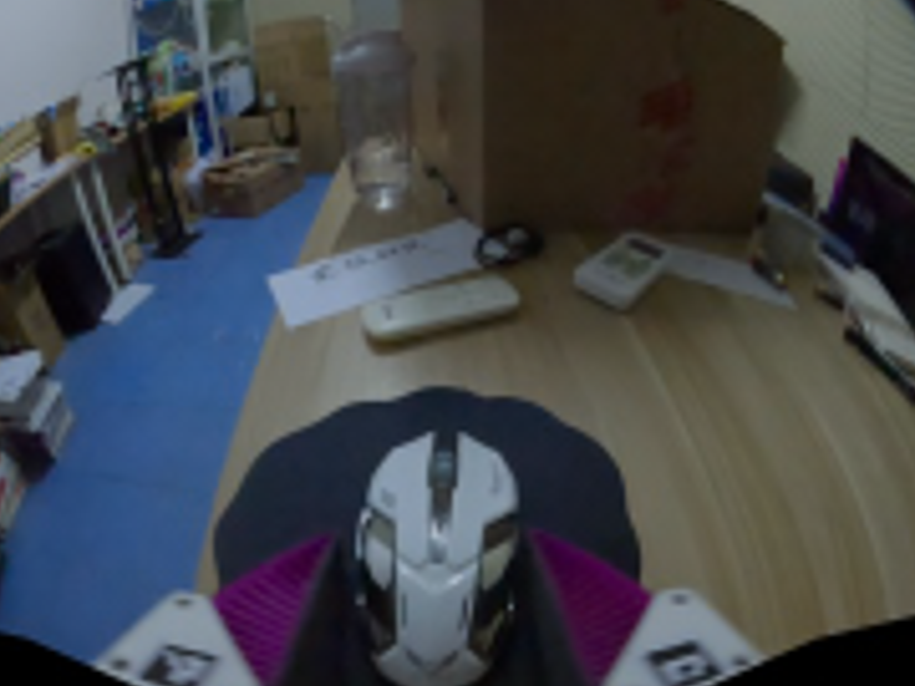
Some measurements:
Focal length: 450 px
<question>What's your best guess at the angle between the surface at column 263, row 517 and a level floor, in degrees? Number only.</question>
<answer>1</answer>
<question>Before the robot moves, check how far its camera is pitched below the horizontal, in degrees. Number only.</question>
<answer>40</answer>
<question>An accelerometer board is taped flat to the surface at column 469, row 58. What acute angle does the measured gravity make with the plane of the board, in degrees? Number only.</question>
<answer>1</answer>
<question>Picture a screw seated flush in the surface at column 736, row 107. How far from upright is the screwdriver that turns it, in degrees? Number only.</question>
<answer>90</answer>
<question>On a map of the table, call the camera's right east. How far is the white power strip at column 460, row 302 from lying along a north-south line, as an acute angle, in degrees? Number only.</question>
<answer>68</answer>
